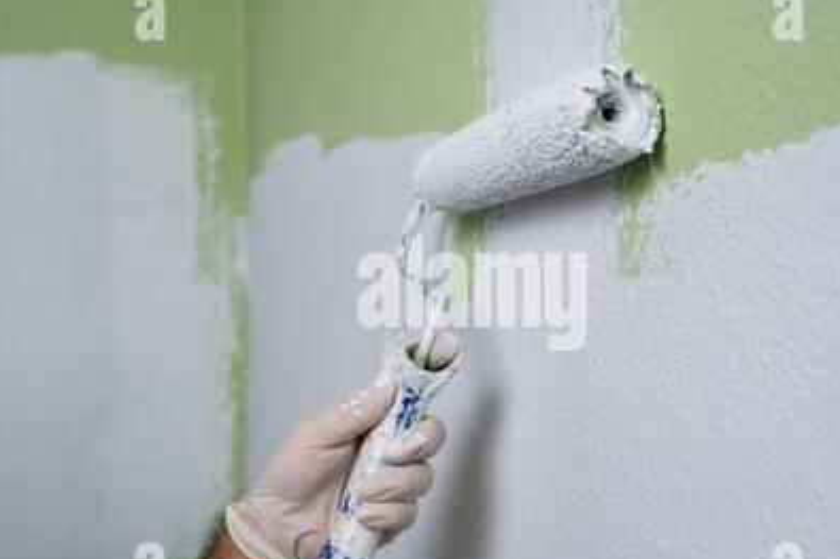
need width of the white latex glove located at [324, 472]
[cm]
8.9 centimeters
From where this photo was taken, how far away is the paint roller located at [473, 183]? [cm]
66.9 centimeters
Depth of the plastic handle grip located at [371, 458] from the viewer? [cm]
69.8 centimeters
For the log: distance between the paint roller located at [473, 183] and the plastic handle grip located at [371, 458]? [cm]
17.1 centimeters
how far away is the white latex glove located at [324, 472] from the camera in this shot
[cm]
75.8 centimeters
